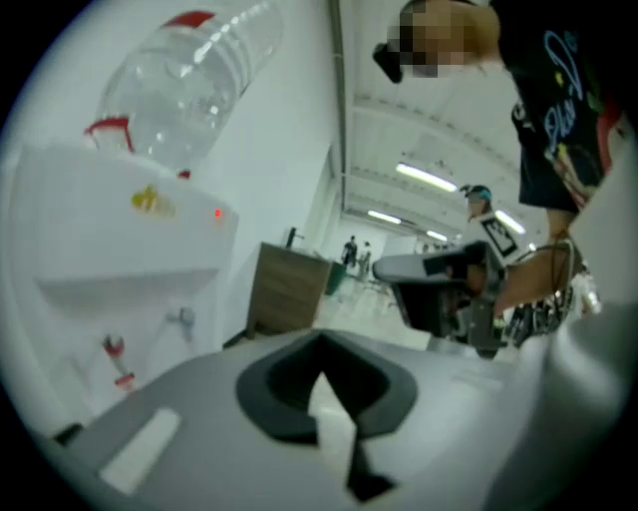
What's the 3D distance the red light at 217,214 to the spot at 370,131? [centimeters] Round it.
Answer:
Roughly 285cm in a straight line.
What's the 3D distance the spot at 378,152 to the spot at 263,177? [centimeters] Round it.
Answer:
Roughly 271cm in a straight line.
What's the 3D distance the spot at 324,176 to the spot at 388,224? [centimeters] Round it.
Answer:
Roughly 353cm in a straight line.
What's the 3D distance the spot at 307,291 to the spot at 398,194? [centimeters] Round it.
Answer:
Roughly 417cm in a straight line.
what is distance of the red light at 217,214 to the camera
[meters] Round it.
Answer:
Estimated at 0.20m.
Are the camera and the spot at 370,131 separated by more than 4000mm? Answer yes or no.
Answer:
no
